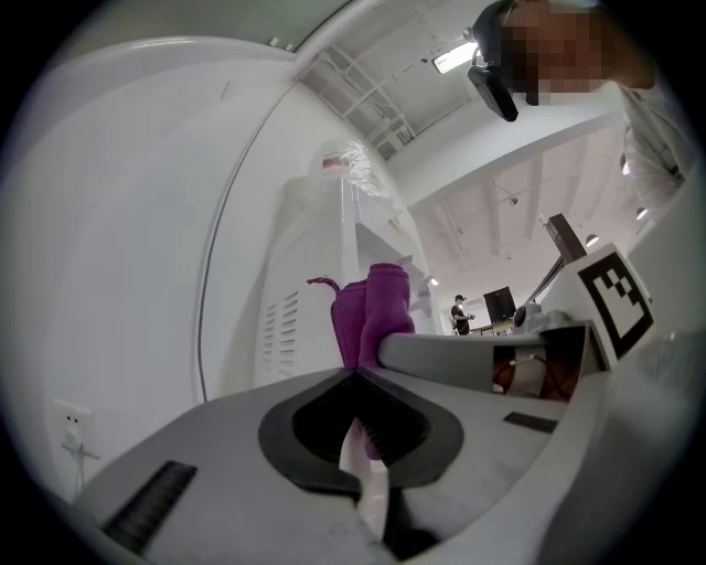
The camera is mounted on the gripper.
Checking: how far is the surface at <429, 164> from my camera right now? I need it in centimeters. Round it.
The depth is 181 cm.
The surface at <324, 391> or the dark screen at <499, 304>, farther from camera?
The dark screen at <499, 304> lies farther out.
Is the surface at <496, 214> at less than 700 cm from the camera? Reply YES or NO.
YES
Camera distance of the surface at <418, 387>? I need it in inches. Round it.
3 in, roughly.
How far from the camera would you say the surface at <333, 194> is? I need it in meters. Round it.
That's 0.24 m.
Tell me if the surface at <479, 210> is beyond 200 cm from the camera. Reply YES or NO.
YES
